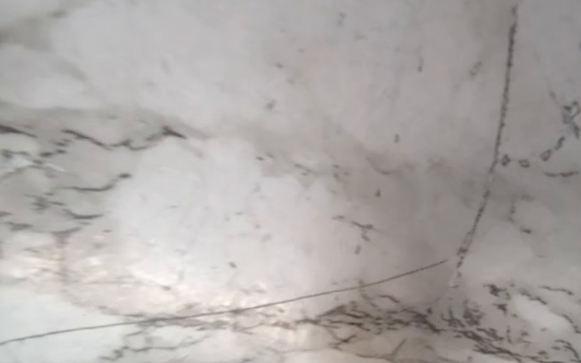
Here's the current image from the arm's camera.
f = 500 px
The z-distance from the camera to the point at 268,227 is 13 cm.
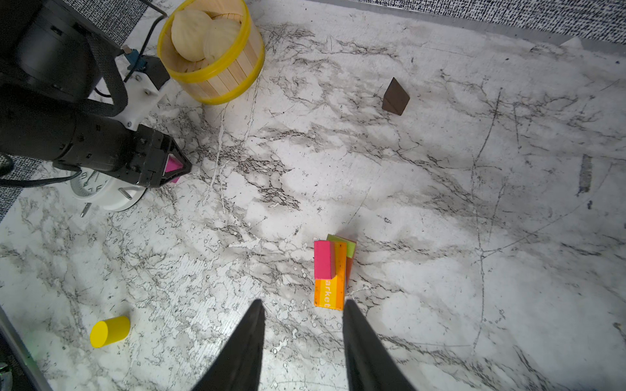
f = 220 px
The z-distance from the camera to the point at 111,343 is 31 cm.
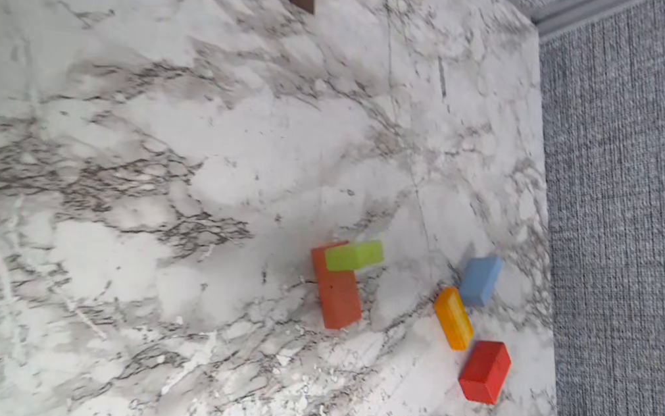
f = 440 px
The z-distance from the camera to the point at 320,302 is 34 cm.
